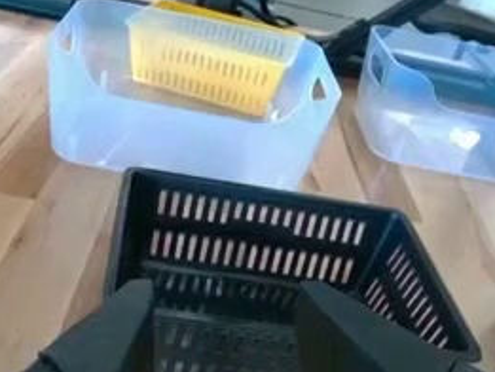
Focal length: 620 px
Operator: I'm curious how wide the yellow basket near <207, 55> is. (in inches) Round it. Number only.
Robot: 3
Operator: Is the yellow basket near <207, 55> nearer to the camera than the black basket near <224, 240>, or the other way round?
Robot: black basket
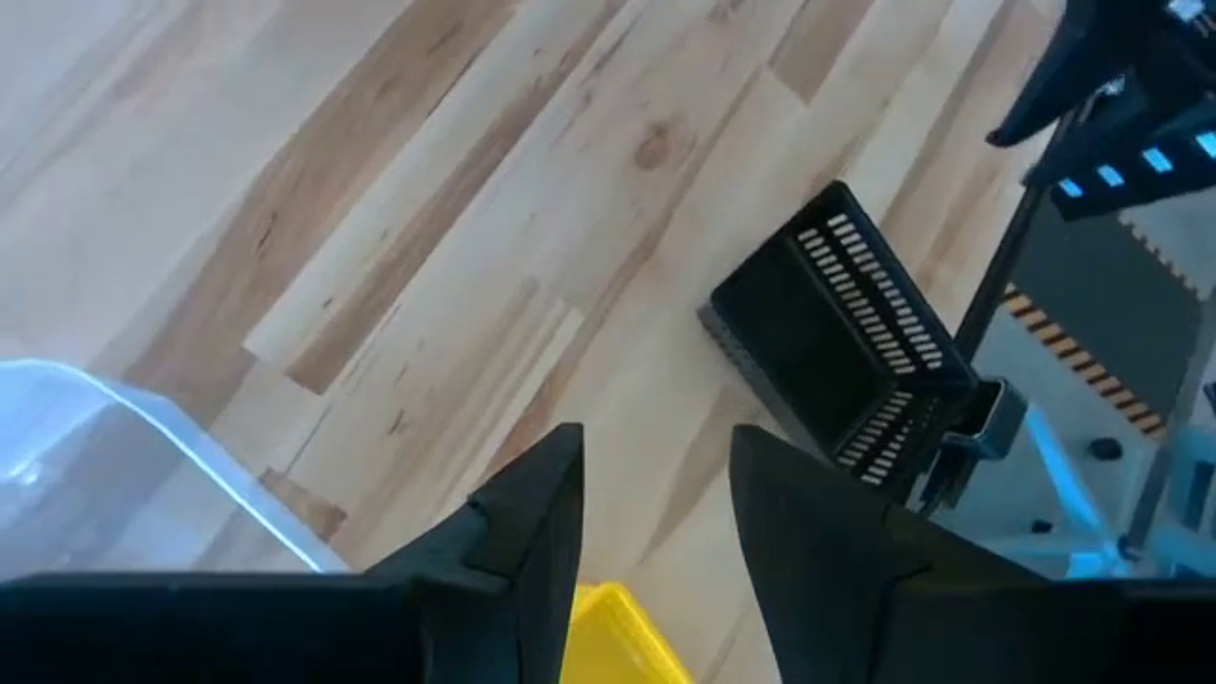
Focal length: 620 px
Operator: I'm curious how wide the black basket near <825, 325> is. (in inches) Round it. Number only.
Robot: 4
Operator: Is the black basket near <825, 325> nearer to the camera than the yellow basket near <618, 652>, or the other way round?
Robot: yellow basket
